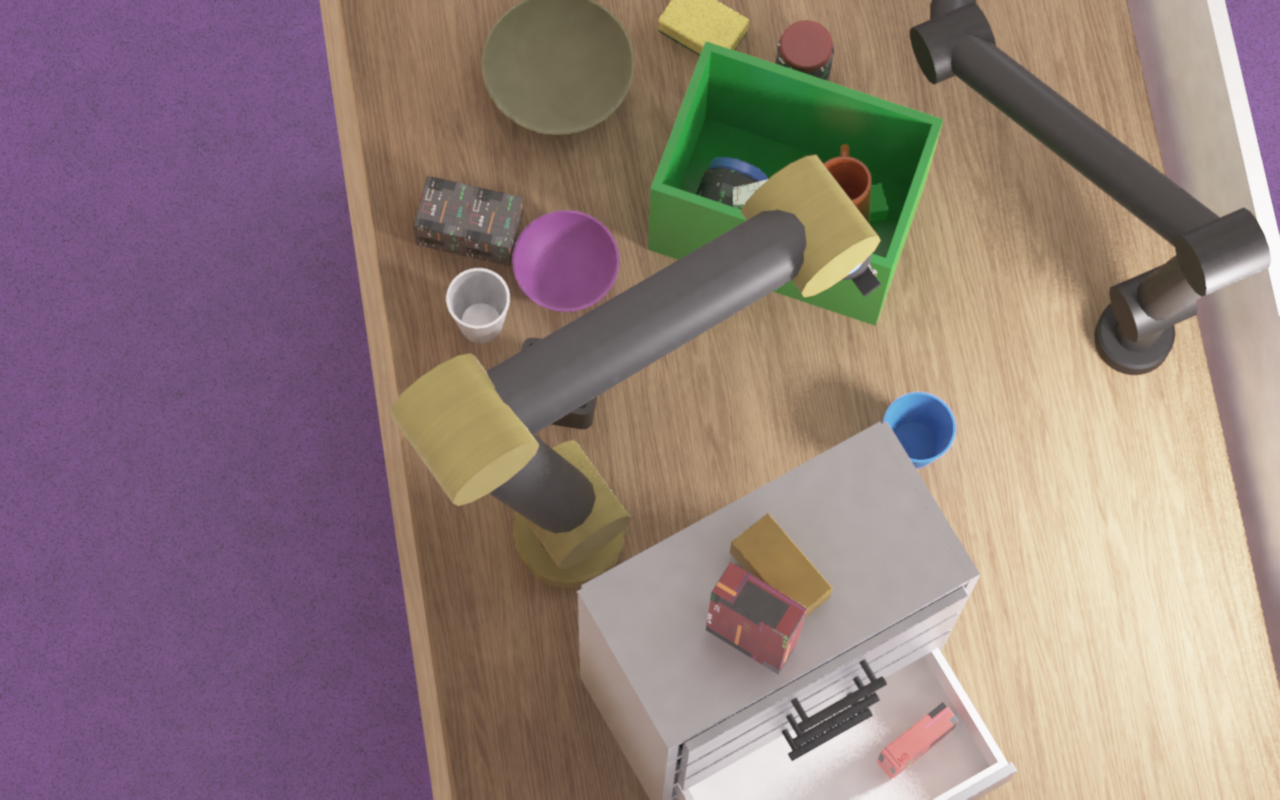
[INFO] farther from lens, the box seen at x=755, y=617 or the bowl seen at x=558, y=65: the bowl
[INFO] depth of the spot at x=865, y=454: 3.34 m
[INFO] the cup seen at x=478, y=304 depth (from camera): 3.87 m
[INFO] point-to-point distance the box seen at x=755, y=617–the bowl seen at x=558, y=65: 1.09 m
[INFO] the spot at x=516, y=235-the spot at x=656, y=733 closer to camera: the spot at x=656, y=733
